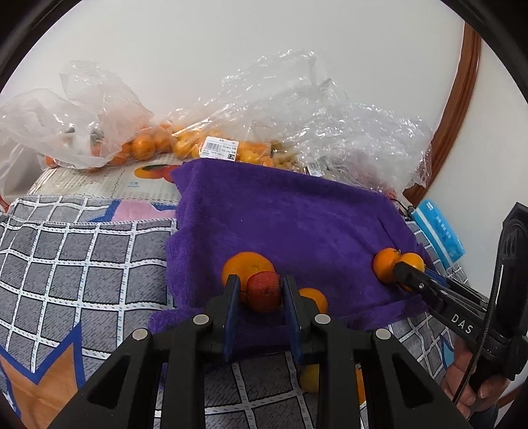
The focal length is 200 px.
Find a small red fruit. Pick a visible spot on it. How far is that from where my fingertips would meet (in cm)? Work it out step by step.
Where the fingertips would meet: pixel (260, 282), depth ≈ 13.1 cm
Small red fruit: pixel (264, 292), depth ≈ 10.9 cm
Forward = object depth − fingertip depth = 10.9 − 13.1 = -2.2 cm
Right of the fingertips ≈ 0.2 cm
Down from the fingertips ≈ 0.0 cm
Distance = √(forward² + right² + down²) = √((-2.2)² + 0.2² + 0.0²) = 2.2 cm
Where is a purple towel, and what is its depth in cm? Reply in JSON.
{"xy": [290, 218], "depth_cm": 24.7}
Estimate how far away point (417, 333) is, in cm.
16.6
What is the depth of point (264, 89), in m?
0.27
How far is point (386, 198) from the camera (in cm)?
32.0
